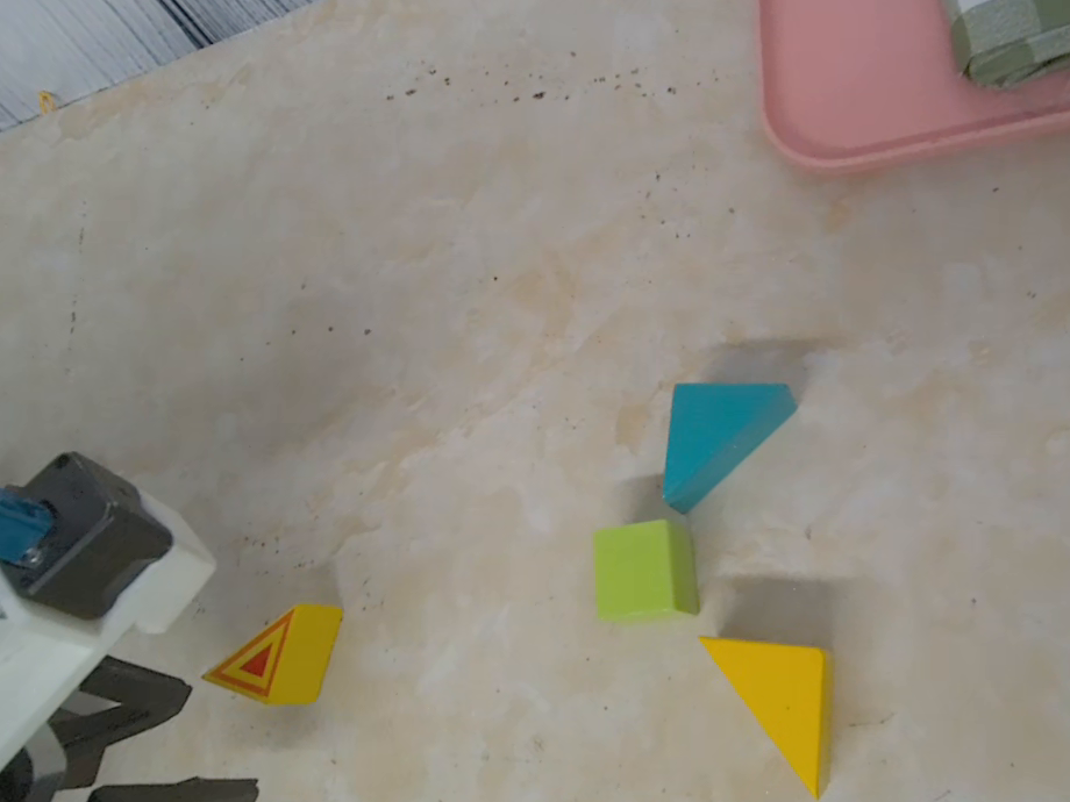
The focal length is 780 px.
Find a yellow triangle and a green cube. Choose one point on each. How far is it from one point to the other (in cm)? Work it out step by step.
Yellow triangle: at (779, 674), depth: about 24.5 cm
Green cube: at (647, 567), depth: about 26.9 cm
Difference in the image plane: about 4.9 cm
Depth difference = 26.9 - 24.5 = 2.4 cm
Distance = sqrt(difference in the image plane^2 + depth difference^2) = sqrt(4.9^2 + 2.4^2) = 5.5 cm
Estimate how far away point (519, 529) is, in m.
0.324
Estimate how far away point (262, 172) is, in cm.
43.4
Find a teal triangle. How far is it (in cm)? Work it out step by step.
Position in the image: (725, 417)
Edge pixels: (675, 390), (741, 460)
Apparent span = sqrt((741 - 675)^2 + (460 - 390)^2) = 96 px
Physical span: about 3.3 cm
Distance = focal length * physical span / apparent span = 780 * 3.3 / 96 = 26.8 cm
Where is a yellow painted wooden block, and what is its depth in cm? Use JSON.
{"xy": [275, 670], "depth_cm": 31.6}
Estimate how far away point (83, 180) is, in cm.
48.9
